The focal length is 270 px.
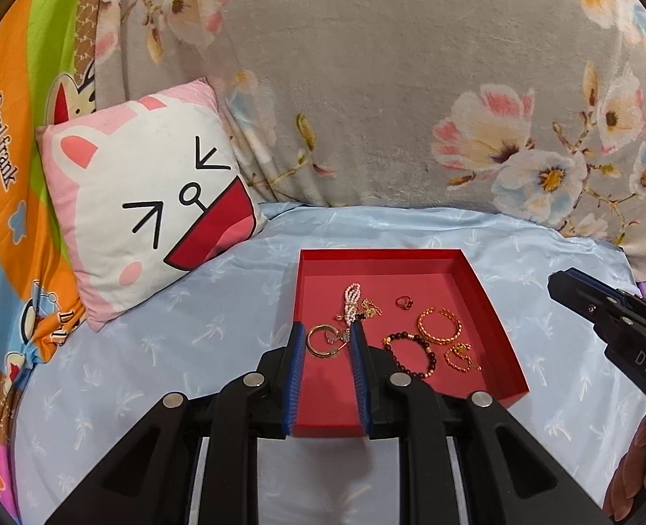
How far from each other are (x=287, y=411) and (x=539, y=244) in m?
0.56

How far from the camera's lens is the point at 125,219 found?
0.29 metres

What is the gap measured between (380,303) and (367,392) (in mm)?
293

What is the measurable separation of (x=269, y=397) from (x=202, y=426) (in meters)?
0.02

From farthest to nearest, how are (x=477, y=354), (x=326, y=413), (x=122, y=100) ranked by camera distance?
1. (x=122, y=100)
2. (x=477, y=354)
3. (x=326, y=413)

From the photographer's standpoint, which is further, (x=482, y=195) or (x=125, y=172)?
(x=482, y=195)

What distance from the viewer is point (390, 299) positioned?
0.36 meters

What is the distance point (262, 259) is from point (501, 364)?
0.37m

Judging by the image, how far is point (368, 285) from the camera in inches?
15.11

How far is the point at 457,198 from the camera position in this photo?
0.47 metres

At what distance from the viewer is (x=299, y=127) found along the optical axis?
0.42 m

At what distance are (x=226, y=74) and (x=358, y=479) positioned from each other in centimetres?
61.4

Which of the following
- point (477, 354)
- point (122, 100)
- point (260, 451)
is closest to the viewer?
point (260, 451)

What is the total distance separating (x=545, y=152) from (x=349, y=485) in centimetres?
56.6

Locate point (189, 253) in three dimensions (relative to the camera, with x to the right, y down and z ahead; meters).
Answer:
(-0.201, -0.013, 0.374)

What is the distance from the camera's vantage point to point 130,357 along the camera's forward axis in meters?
0.28

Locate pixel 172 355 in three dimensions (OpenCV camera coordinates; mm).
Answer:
(-188, 117, 287)

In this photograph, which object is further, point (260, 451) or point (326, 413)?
point (326, 413)

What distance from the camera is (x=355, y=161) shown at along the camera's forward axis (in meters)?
0.45

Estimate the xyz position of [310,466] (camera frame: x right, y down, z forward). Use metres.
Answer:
(-0.012, 0.190, 0.199)

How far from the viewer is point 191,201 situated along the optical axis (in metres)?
0.36

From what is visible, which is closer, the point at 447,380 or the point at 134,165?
the point at 447,380

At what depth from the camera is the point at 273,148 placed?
46.8 cm
